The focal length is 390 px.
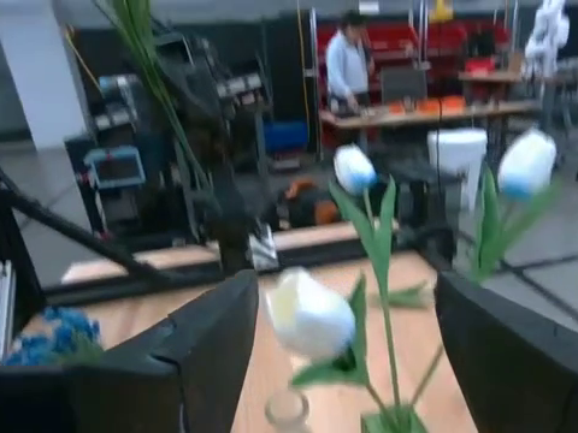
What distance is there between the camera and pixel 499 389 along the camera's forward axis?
0.243 feet

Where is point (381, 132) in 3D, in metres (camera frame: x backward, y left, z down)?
(-3.545, -0.856, -0.773)

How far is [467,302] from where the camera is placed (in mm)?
85

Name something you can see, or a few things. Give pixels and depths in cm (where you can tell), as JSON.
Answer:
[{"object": "tulips", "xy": [311, 315]}, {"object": "person", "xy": [346, 66], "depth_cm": 346.4}]

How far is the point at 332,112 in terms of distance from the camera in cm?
337.6

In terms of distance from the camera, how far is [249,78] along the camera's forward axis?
0.40 meters

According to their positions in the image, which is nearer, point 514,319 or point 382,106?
point 514,319

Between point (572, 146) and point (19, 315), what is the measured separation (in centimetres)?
433.0

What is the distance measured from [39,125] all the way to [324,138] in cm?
380.8

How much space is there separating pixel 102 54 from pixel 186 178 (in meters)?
2.56

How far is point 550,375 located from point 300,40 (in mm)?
4595

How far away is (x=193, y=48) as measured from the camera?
429 millimetres

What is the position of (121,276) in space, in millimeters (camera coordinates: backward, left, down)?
(-773, 324, 116)

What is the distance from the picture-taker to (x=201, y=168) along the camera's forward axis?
52.4 cm

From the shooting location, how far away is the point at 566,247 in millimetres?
2357

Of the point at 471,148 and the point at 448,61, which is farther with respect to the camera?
the point at 448,61

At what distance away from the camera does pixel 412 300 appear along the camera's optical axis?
2.039ft

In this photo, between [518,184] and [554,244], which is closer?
[518,184]
